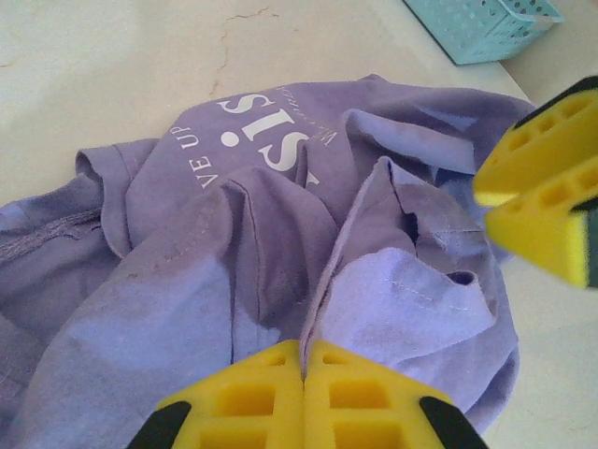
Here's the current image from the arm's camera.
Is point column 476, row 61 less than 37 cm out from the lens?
no
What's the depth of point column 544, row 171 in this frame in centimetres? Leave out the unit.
16.7
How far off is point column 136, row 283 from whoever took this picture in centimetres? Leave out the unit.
13.4
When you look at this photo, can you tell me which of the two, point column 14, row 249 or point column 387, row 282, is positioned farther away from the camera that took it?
point column 14, row 249
